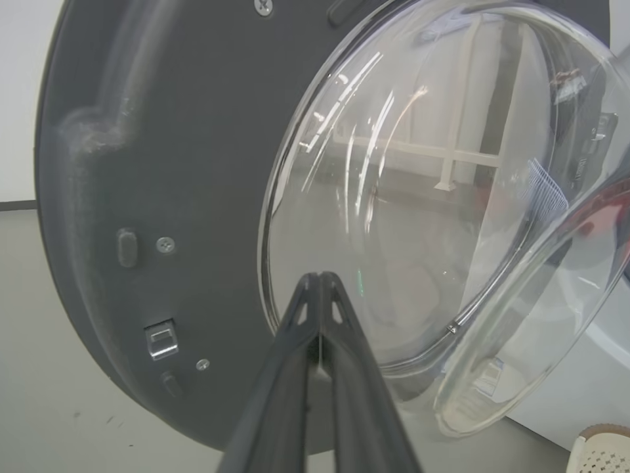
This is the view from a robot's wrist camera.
Estimate the true distance between the spot at (577, 378) and the spot at (629, 370). (Unit: centimetres) A rough figure will do.
Answer: 7 centimeters
depth of the spot at (577, 378)
(Unit: centimetres) A rough figure will do.
Answer: 45 centimeters
Tell me the distance from the camera to the spot at (555, 380). (Unit: centimetres) A rough figure will do.
Answer: 47 centimeters
